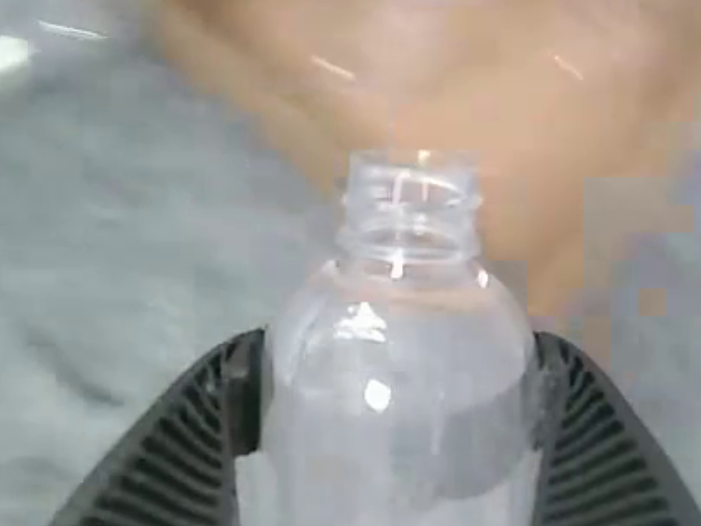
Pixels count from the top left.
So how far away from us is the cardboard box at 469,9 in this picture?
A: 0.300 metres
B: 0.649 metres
A: 0.300 metres
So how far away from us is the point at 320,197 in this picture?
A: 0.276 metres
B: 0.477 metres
A: 0.276 metres
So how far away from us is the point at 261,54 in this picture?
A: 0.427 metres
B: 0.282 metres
B: 0.282 metres
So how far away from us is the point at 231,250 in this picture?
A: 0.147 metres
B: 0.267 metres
B: 0.267 metres
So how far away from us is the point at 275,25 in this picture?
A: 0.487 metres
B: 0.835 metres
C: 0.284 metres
C: 0.284 metres
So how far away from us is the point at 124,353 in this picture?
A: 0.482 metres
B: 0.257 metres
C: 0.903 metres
B: 0.257 metres
